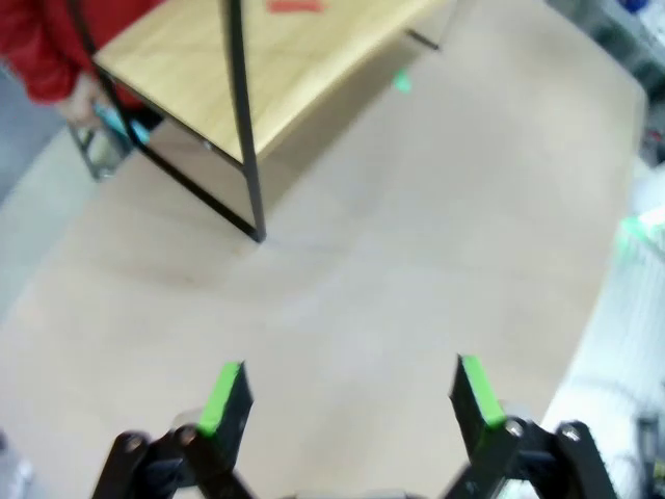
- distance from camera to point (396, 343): 38.4 cm
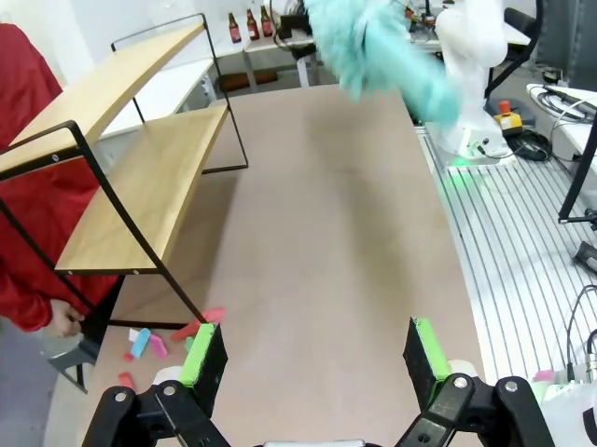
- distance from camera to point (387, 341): 43.8 cm
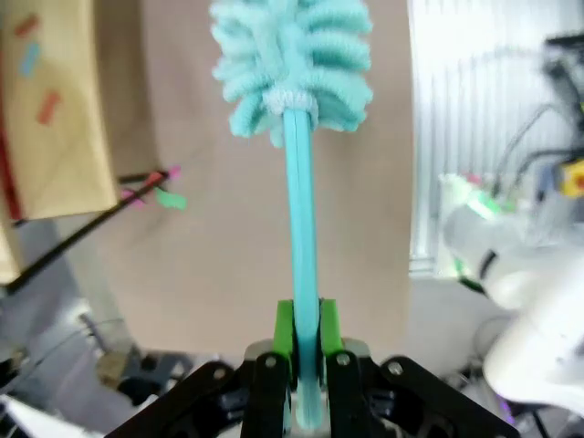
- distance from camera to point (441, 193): 63.8 cm
